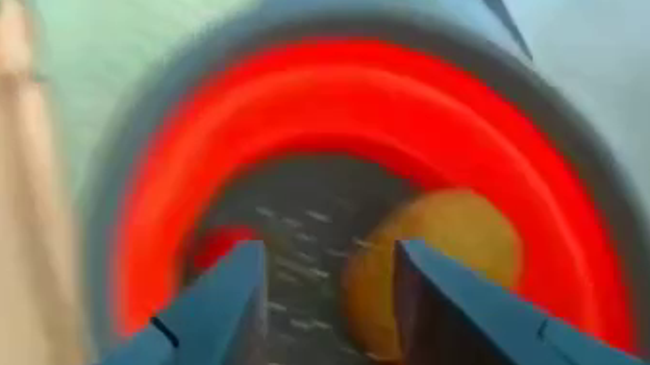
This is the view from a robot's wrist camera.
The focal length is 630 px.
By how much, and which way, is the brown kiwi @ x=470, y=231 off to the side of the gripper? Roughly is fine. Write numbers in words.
right by fifty-nine millimetres
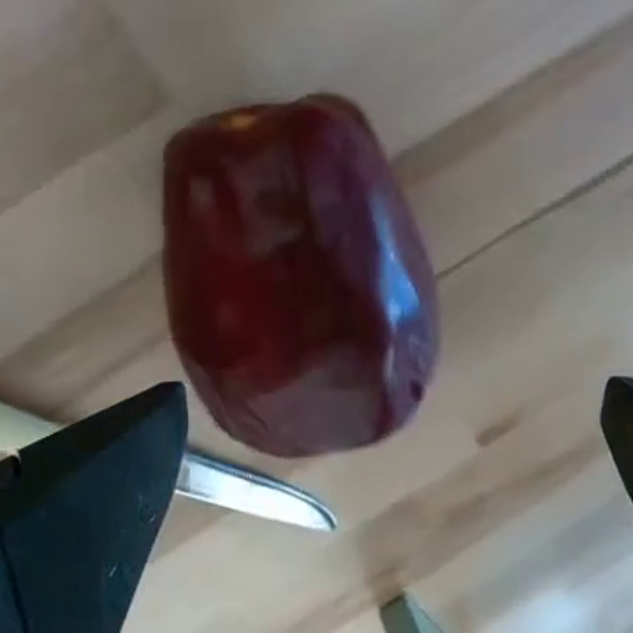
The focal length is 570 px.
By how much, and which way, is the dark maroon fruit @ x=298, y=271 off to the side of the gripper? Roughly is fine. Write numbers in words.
left by twenty-two millimetres
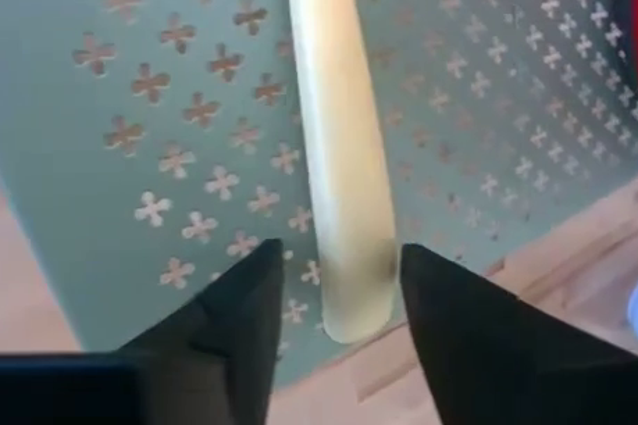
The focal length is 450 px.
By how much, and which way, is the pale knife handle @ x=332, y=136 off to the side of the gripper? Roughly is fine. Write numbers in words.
left by three millimetres
